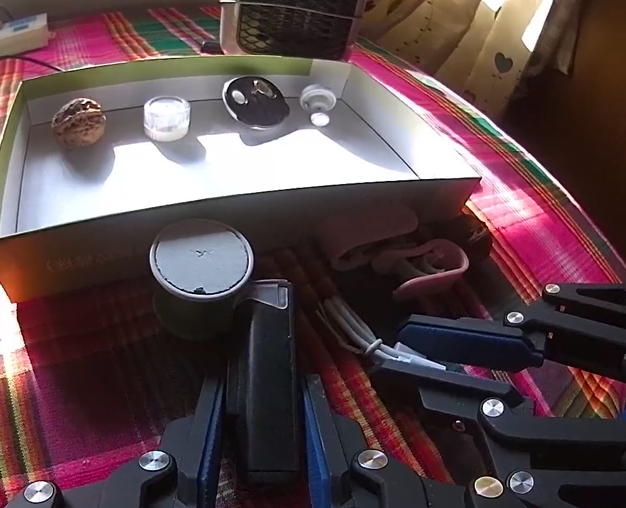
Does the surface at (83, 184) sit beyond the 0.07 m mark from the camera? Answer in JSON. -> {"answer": true}
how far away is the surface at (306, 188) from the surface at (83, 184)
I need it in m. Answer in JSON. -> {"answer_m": 0.113}
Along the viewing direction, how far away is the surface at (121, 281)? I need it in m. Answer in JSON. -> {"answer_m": 0.137}
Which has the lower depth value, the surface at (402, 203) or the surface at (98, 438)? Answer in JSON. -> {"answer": "surface at (98, 438)"}
